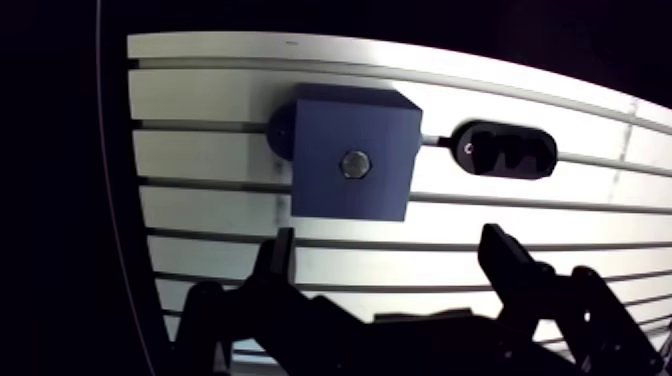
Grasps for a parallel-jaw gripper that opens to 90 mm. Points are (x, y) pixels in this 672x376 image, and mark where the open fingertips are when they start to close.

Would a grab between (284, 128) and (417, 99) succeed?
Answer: Yes

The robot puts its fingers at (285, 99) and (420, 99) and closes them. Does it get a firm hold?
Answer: Yes

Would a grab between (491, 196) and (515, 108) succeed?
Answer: Yes

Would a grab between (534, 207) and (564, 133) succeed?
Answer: No

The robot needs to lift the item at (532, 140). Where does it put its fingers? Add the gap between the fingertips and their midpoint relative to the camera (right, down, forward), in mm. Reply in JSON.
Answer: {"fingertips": [[502, 185], [513, 122]], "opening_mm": 57, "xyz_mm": [157, -31, 295]}

